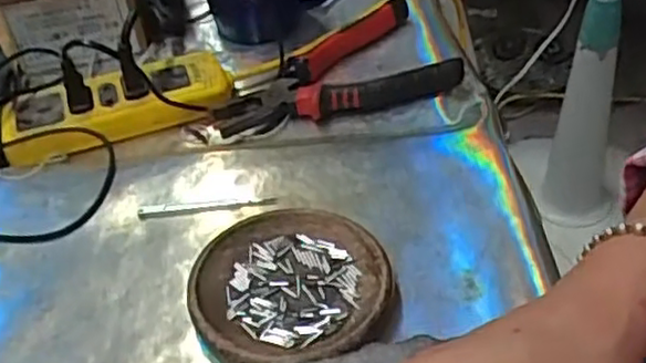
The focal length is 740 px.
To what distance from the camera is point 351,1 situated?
71.0cm

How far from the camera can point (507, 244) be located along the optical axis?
17.78 inches

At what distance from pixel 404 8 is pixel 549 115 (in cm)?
72.3

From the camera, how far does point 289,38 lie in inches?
26.10

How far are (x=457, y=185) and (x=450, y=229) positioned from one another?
0.038m

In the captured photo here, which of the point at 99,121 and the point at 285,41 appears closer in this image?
the point at 99,121

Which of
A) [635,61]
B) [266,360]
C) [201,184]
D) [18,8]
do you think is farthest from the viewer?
[635,61]

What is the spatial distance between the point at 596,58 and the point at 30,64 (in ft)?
2.199

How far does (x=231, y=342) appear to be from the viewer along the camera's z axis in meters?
0.402

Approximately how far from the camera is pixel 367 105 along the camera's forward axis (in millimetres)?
578

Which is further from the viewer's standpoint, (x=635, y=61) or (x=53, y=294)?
(x=635, y=61)

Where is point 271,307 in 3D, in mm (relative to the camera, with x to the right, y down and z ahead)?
(-30, 72, 427)

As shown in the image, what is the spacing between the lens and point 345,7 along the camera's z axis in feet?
2.310

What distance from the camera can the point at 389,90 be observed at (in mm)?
577

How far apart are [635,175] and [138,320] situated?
11.28 inches

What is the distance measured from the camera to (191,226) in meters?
0.487

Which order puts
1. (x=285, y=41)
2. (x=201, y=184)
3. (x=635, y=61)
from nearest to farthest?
(x=201, y=184) → (x=285, y=41) → (x=635, y=61)

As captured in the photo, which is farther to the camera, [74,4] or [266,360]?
[74,4]

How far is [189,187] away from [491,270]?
210 millimetres

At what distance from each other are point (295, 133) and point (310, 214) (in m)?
0.112

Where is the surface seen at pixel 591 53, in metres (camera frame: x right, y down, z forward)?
(0.333, -0.158, 0.927)

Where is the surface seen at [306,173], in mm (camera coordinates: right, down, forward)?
(-11, -6, 514)

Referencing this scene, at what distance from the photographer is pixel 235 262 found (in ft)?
1.487
